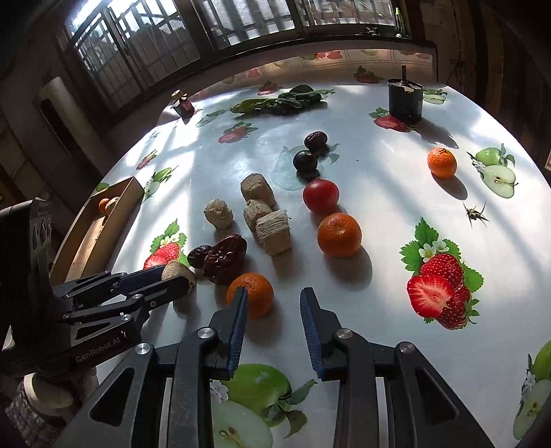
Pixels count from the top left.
Side to side, the width of the red tomato near (x=320, y=195) is about 3.1 cm.
Measured from the camera, the red tomato near (x=320, y=195) is 16.9 cm away.
The scene depth at the cardboard box is 21.3 cm.
